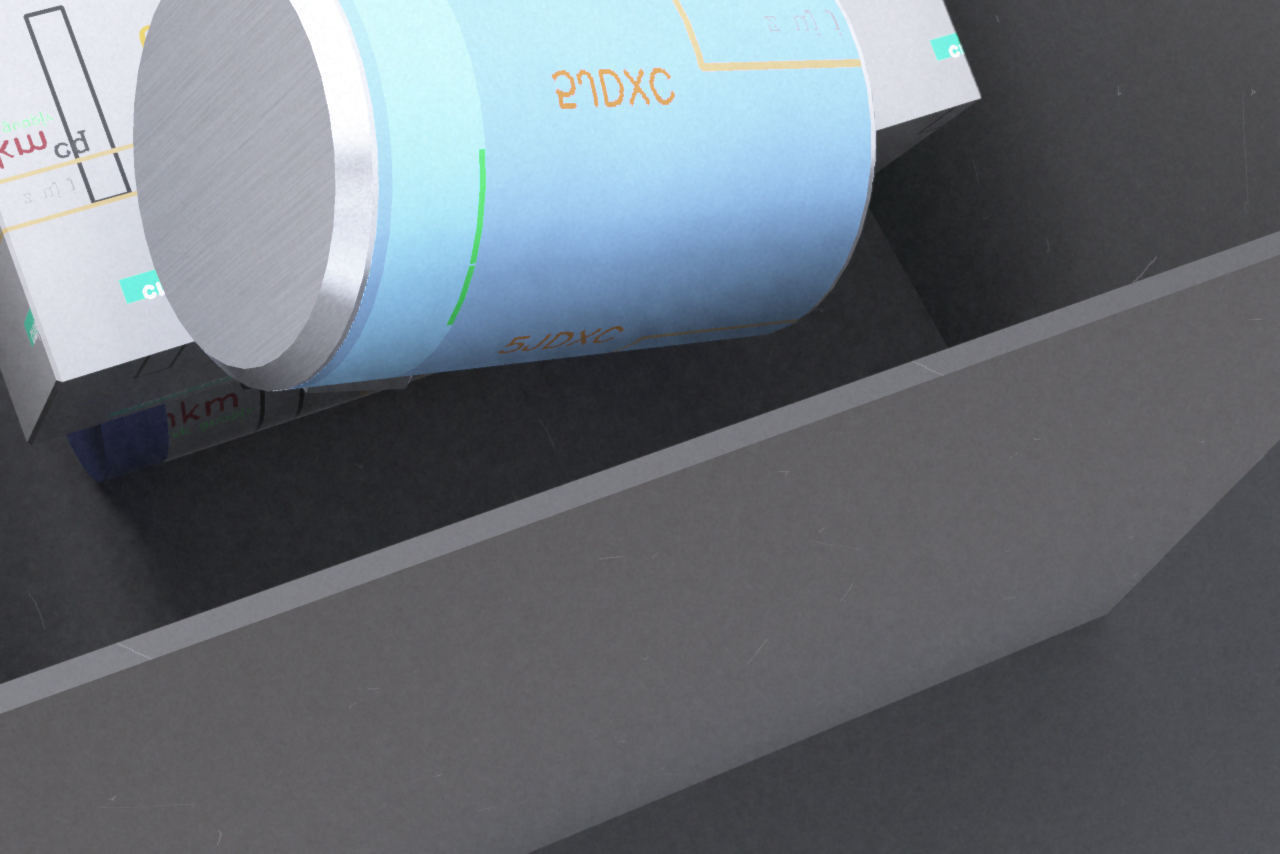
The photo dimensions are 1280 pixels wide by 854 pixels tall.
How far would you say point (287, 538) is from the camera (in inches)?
23.26

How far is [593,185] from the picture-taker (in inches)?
15.31

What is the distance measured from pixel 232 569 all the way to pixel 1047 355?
0.808 ft

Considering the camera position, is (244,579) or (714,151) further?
(244,579)

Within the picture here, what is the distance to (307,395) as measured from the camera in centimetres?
56.9

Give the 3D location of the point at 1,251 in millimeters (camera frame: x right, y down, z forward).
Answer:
(-118, -33, 455)

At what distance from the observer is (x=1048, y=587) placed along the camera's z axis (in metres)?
0.571

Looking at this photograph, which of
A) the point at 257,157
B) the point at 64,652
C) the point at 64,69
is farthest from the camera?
the point at 64,652

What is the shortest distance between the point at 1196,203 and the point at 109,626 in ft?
0.872

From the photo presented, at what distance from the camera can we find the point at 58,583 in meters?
0.574

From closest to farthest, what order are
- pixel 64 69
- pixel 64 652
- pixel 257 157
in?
pixel 257 157
pixel 64 69
pixel 64 652

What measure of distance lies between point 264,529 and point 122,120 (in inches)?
6.15

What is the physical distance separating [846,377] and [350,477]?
0.442 feet

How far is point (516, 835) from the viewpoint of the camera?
54.9 centimetres

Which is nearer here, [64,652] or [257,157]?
[257,157]

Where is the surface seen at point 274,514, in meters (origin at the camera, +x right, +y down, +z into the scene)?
(-0.088, 0.021, 0.593)

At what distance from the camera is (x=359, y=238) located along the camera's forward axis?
366 mm

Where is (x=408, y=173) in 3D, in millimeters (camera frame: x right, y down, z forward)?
(-35, -38, 367)

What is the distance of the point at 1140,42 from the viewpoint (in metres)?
0.536

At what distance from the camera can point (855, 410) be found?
38.7 centimetres

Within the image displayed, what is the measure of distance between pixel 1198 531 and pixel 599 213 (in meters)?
0.307

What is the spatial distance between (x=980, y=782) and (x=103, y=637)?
0.215 m

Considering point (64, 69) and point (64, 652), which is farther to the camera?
point (64, 652)
